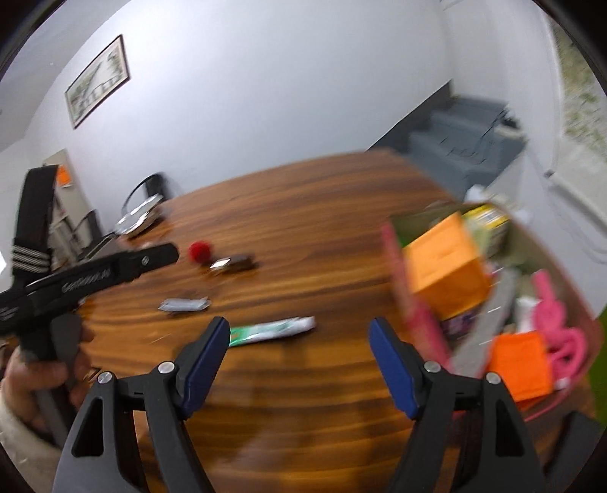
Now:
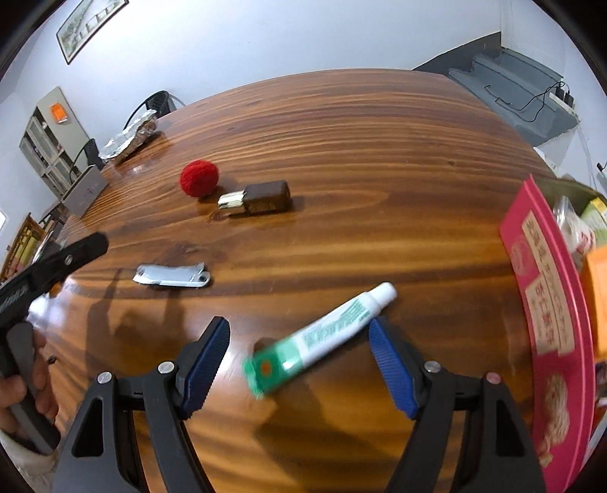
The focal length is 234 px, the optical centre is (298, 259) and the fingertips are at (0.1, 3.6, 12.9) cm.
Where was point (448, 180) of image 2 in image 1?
[351, 238]
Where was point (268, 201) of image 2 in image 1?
[240, 263]
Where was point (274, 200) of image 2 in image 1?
[243, 263]
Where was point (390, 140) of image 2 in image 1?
[320, 218]
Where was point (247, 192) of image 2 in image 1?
[228, 259]
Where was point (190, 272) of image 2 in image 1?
[198, 302]
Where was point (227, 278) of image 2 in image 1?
[218, 305]
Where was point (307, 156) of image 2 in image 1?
[266, 236]
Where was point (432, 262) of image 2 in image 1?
[332, 284]
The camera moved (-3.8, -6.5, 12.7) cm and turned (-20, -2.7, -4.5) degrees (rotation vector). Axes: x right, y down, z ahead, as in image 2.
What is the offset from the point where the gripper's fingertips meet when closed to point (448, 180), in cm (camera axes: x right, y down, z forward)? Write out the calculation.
Match in image 1: (351, 238)
Lens distortion: too large to triangulate
Estimated depth ≈ 17.6 cm
Right of the camera ≈ 14.0 cm
Down from the camera ≈ -7.4 cm
Offset = (right, down, depth) − fingertips = (14.0, -7.4, 17.6) − (0.1, 3.6, 12.9) = (13.9, -11.0, 4.7) cm
Between the fingers? no
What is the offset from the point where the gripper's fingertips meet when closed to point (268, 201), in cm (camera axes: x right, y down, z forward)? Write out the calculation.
Match in image 1: (240, 263)
Lens distortion: too large to triangulate
Estimated depth ≈ 18.0 cm
Right of the camera = (x − centre x) × depth / focal length = (268 − 298) × 18.0 / 234 = -2.3 cm
Down from the camera = (y − centre y) × depth / focal length = (201 − 259) × 18.0 / 234 = -4.5 cm
Offset = (right, down, depth) − fingertips = (-2.3, -4.5, 18.0) − (0.1, 3.6, 12.9) = (-2.4, -8.1, 5.1) cm
Between the fingers? no
